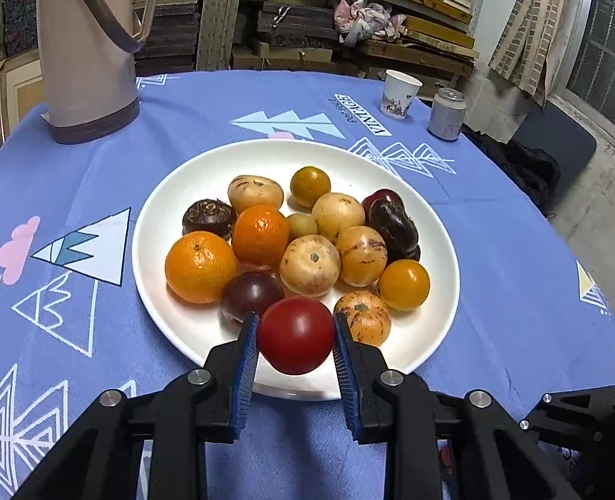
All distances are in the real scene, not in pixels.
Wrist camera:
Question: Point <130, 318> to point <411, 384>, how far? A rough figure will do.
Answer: ~19 cm.

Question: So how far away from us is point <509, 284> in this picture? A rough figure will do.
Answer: ~28 cm.

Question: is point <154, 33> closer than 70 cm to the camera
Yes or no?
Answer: No.

